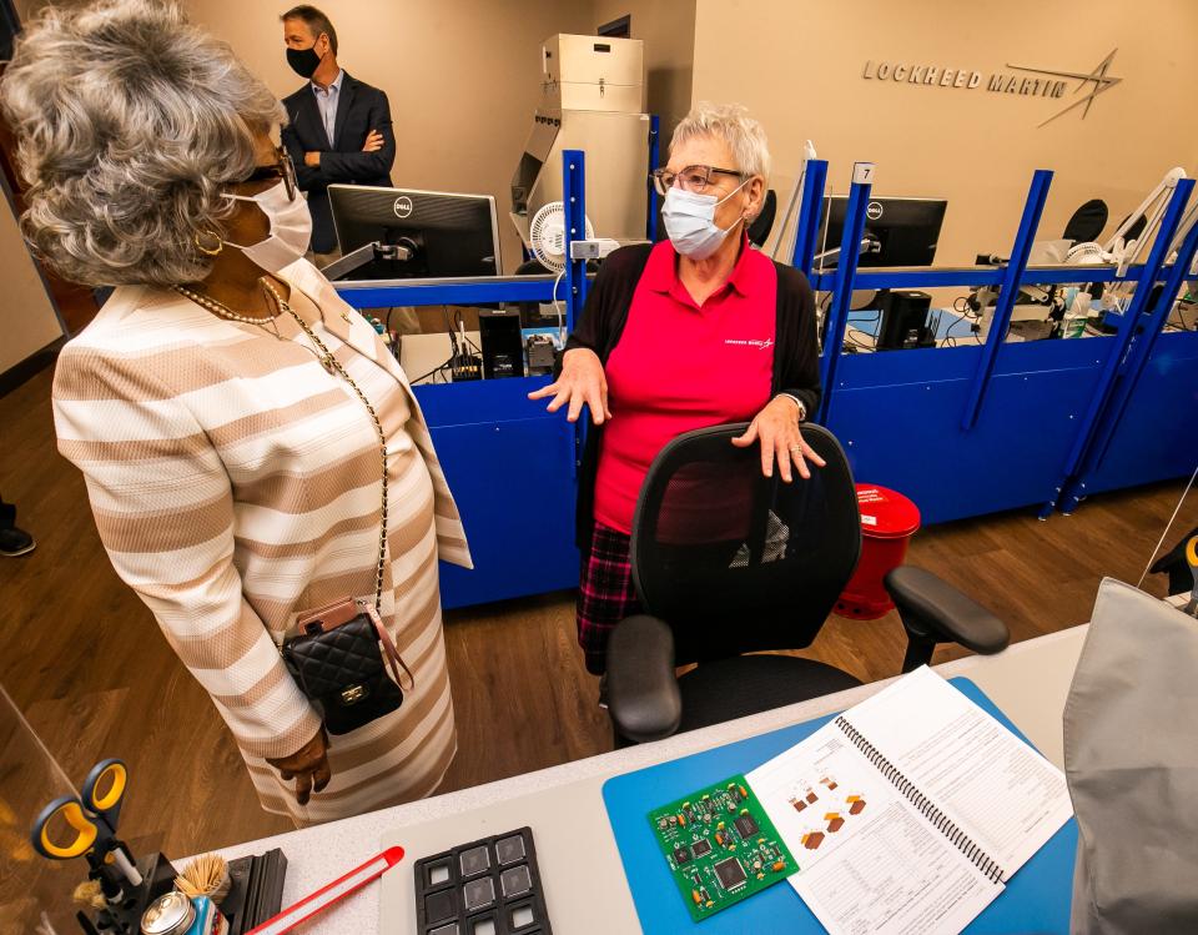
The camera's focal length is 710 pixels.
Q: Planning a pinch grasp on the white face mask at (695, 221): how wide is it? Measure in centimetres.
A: It's about 17.6 cm across.
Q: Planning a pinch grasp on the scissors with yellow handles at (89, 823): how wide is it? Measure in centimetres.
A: It's about 9.4 cm across.
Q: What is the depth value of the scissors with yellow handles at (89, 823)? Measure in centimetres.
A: The depth is 62.4 cm.
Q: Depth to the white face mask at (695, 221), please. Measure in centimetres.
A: 125.8 cm.
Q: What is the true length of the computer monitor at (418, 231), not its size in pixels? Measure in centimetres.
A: I'd say 40.9 cm.
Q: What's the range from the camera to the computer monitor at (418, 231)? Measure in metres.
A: It's about 1.736 m away.
